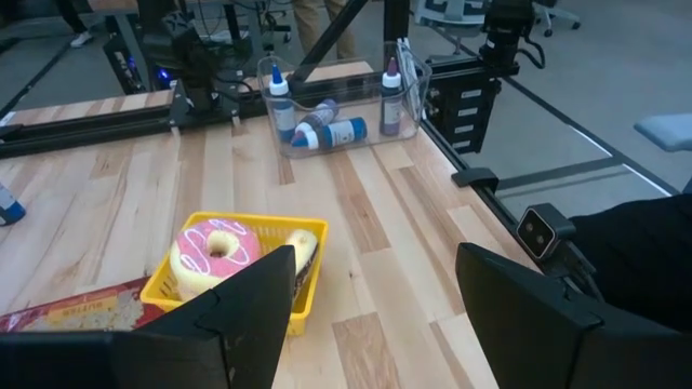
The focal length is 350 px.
Operator: If depth keying removed only the more distant of the donut at pixel (214, 249) and the small white-and-blue bottle at pixel (282, 104), would the small white-and-blue bottle at pixel (282, 104) stay in the picture?
Robot: No
Operator: If the gripper ignored the item closer to the image's bottom edge, which of the small white-and-blue bottle at pixel (282, 104) or the donut at pixel (214, 249) would it pick?
Robot: The small white-and-blue bottle
Operator: Suppose the small white-and-blue bottle at pixel (282, 104) and the donut at pixel (214, 249) were shifted, keeping their distances from the camera, so it looked straight through both. Which would be at the back, the small white-and-blue bottle at pixel (282, 104) or the donut at pixel (214, 249)?
Robot: The small white-and-blue bottle
Operator: Sorting by position in the frame with the lowest in the image listed first, which of the small white-and-blue bottle at pixel (282, 104) or the donut at pixel (214, 249) comes first?
Robot: The donut
